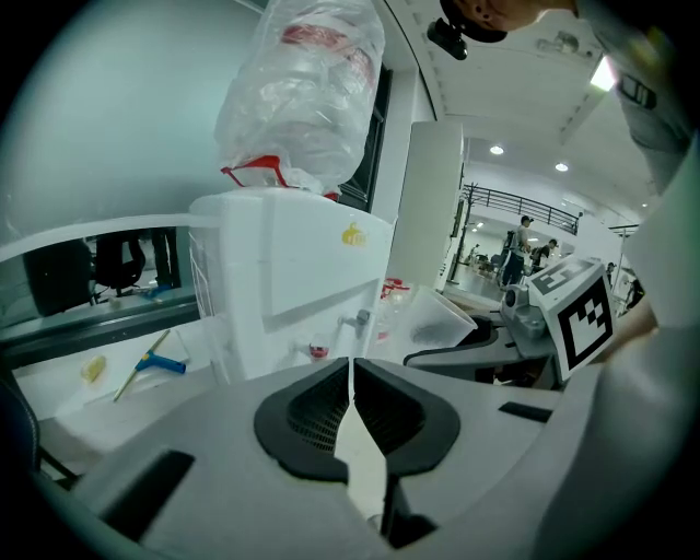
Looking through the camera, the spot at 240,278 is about 10.6 cm away.
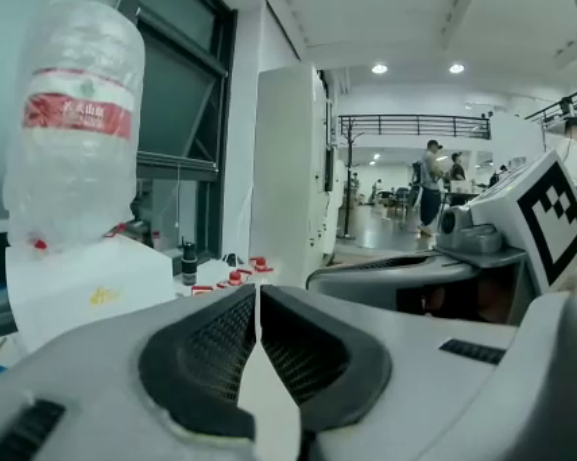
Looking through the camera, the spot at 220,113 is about 130.8 cm away.
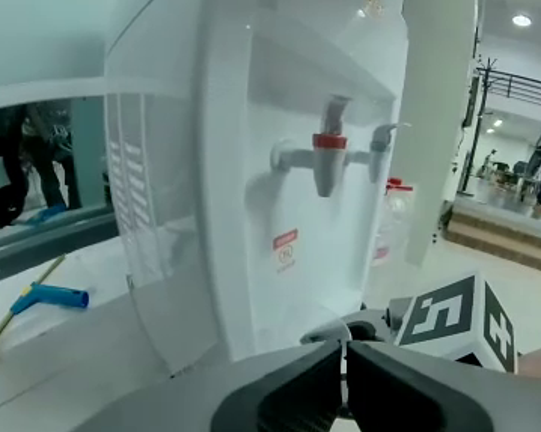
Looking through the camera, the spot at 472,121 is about 120.9 cm away.
